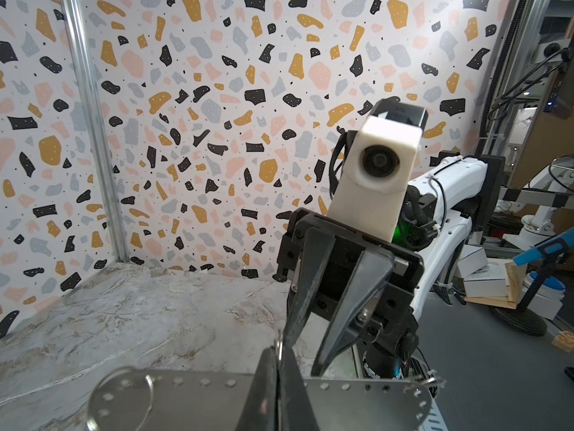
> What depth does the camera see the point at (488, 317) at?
Roughly 64.2 centimeters.
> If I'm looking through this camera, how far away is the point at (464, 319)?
The depth is 62.7 centimeters.
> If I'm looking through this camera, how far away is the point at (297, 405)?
Close to 6.4 centimeters.
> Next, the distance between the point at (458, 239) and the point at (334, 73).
About 47.0 centimeters apart.
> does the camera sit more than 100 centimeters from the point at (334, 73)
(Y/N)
N
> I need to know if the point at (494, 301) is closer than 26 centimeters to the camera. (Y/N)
N
